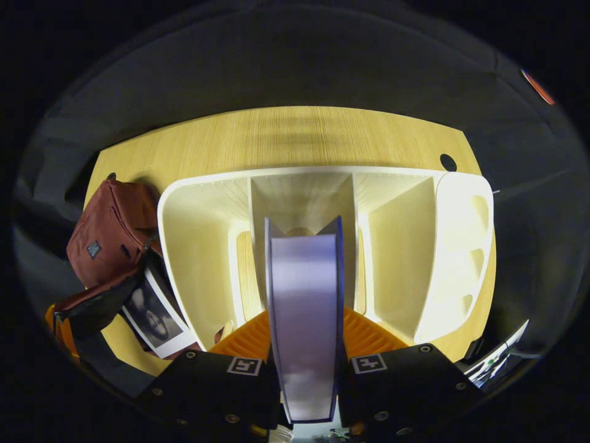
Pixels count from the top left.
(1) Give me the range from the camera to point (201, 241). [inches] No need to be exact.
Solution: About 9 in from the camera.
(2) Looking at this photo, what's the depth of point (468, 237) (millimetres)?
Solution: Estimated at 153 mm.
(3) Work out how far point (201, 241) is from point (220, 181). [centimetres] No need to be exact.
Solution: I get 12 cm.
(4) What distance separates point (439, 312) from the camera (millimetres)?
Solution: Close to 160 mm.
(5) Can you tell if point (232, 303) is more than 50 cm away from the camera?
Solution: no
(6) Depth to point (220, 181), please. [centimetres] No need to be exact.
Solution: I'd estimate 15 cm.
